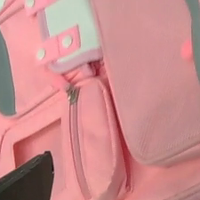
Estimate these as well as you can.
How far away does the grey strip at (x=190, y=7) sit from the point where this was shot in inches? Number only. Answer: 8.9
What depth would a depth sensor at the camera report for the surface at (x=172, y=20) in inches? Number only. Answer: 9.3
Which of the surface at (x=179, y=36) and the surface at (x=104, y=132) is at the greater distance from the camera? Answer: surface at (x=104, y=132)
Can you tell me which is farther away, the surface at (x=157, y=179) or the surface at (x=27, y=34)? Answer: surface at (x=27, y=34)
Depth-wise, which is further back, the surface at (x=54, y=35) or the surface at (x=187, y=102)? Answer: surface at (x=54, y=35)
